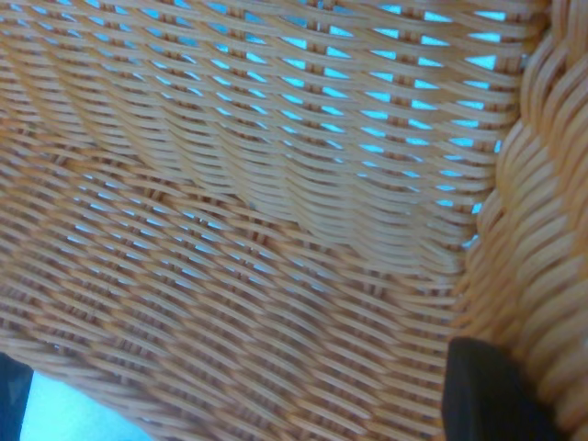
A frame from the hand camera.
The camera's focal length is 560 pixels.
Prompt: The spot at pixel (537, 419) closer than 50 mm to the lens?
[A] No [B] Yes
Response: [A] No

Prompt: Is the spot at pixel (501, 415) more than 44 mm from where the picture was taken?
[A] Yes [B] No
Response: [A] Yes

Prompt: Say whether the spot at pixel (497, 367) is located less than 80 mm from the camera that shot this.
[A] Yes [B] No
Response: [B] No

